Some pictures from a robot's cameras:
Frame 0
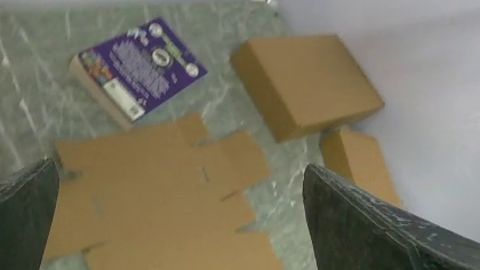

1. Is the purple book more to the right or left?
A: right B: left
B: left
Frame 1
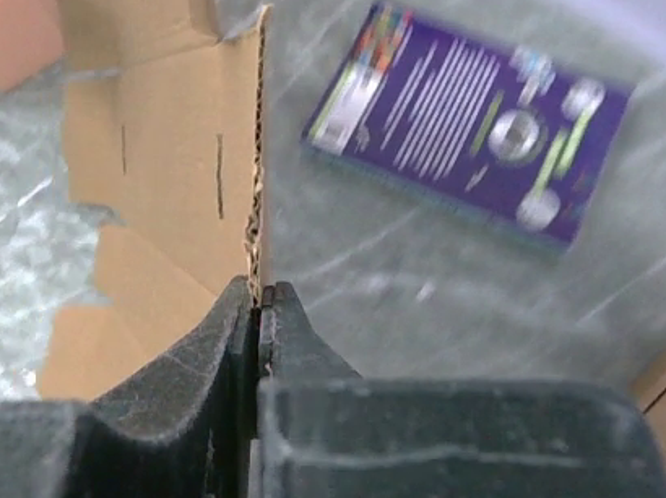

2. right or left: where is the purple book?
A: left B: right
B: right
